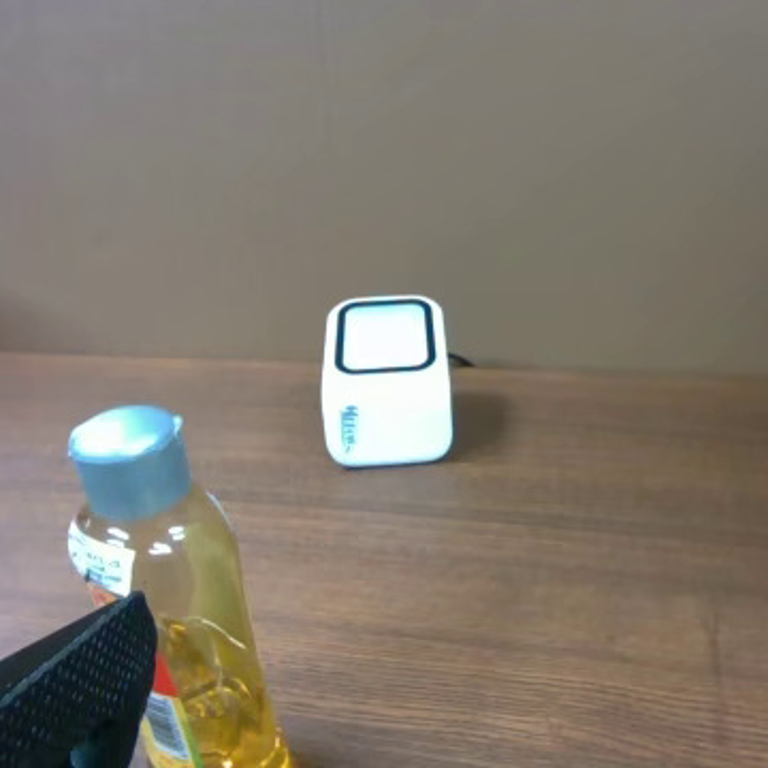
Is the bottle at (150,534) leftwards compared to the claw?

yes

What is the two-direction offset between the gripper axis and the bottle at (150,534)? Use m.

left 0.102 metres and down 0.056 metres

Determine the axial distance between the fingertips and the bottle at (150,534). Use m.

0.096 metres

